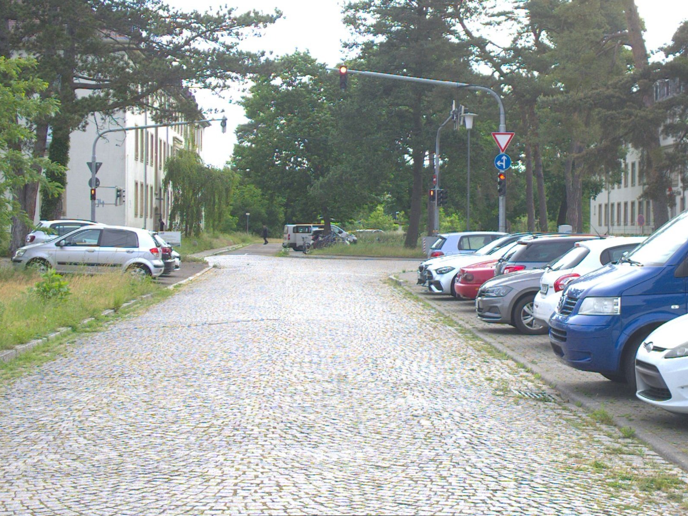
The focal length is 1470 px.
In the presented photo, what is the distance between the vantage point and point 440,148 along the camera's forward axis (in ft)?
257

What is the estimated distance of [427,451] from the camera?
34.5 feet

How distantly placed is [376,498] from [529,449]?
2.62m

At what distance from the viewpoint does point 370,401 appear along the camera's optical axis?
1343 cm

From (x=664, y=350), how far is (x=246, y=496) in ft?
16.0

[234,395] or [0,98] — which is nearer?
[234,395]

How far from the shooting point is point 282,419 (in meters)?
11.7

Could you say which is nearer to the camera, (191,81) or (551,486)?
(551,486)

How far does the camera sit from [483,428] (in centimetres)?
1182

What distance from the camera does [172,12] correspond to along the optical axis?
180 feet

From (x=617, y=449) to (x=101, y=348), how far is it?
30.1 feet

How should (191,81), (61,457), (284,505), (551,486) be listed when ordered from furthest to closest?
1. (191,81)
2. (61,457)
3. (551,486)
4. (284,505)

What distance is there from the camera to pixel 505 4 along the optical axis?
7779 centimetres

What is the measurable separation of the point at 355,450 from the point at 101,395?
3966 mm

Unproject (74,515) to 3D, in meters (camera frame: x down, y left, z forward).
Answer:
(1.35, 1.43, 7.80)

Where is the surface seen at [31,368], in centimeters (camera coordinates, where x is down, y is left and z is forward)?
(124, 354, 1671)

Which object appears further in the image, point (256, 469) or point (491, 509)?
point (256, 469)

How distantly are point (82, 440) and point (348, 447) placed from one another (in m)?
1.94

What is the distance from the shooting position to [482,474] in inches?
373

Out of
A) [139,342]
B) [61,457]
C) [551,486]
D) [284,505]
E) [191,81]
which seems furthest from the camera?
[191,81]

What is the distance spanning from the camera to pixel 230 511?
26.1 ft

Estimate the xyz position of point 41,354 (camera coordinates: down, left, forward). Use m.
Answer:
(1.16, 3.70, 18.02)

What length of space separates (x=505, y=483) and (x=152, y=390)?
550 centimetres
